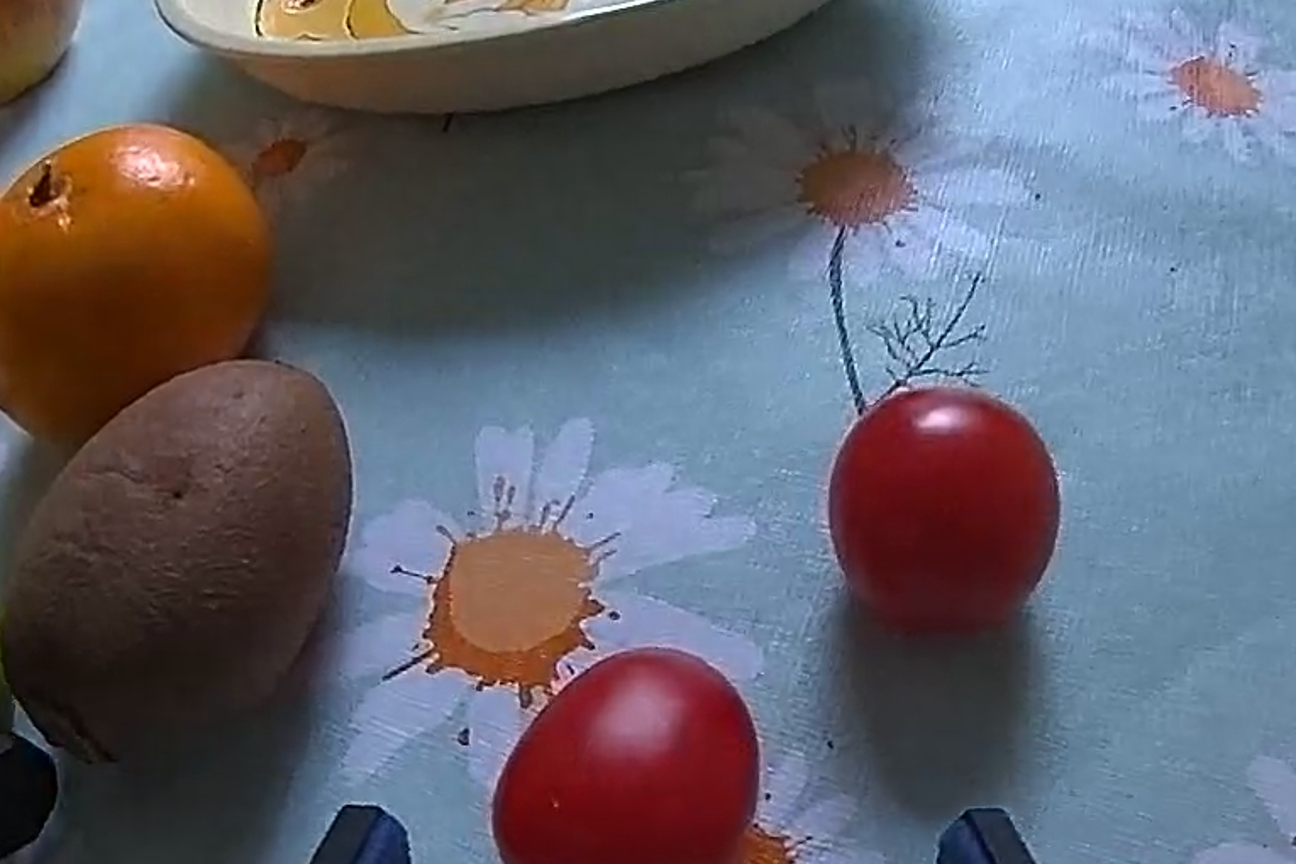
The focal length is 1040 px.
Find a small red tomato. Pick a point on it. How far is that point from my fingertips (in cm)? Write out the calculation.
Where the fingertips would meet: at (675, 855), depth ≈ 12.9 cm
Small red tomato: at (629, 790), depth ≈ 11.3 cm
Forward = object depth - fingertip depth = 11.3 - 12.9 = -1.6 cm
Right of the fingertips ≈ -0.5 cm
Down from the fingertips ≈ -1.2 cm
Distance = √(forward² + right² + down²) = √((-1.6)² + (-0.5)² + (-1.2)²) = 2.1 cm
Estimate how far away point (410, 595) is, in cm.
15.5
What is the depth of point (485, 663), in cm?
14.8
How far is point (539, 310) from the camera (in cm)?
18.0
